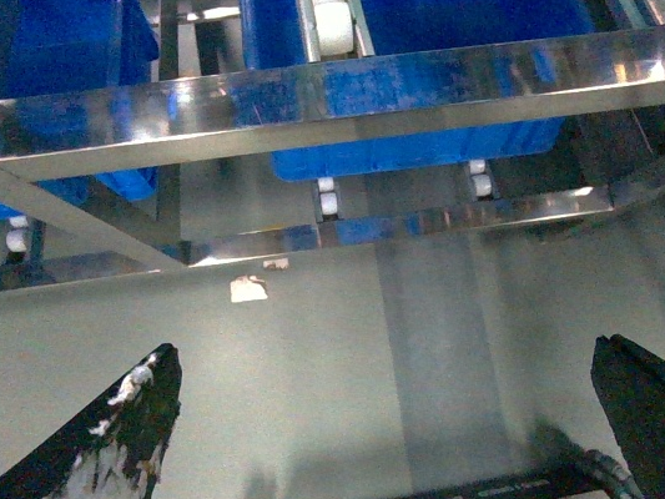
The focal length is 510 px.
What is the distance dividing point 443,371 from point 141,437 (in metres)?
0.868

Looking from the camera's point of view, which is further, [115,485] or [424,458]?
[424,458]

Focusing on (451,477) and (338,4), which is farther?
(451,477)

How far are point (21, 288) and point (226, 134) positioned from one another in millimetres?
560

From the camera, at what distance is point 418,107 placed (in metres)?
0.291

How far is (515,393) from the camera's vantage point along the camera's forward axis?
894mm

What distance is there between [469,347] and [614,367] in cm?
85.3

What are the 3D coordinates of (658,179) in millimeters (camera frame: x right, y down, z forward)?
(465, -101, 708)

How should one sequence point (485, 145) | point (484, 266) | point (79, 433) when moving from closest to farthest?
point (79, 433), point (485, 145), point (484, 266)

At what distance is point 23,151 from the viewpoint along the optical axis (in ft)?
0.970

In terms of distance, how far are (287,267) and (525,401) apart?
1.596ft

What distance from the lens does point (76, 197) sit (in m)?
0.428

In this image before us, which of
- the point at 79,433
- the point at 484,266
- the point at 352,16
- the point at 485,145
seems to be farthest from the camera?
the point at 484,266

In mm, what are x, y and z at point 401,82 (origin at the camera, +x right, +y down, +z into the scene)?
(40, -97, 293)

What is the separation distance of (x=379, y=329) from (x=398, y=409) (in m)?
0.141

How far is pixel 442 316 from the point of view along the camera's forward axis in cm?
92.5

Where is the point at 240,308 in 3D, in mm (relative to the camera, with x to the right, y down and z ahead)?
(-154, 99, 845)

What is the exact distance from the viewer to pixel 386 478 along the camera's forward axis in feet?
2.798

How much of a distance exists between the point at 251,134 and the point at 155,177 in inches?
17.87

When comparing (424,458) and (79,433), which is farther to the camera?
(424,458)

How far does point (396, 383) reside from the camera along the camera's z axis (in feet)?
2.909

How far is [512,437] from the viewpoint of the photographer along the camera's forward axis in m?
0.874

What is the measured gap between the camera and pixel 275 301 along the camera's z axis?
34.27 inches
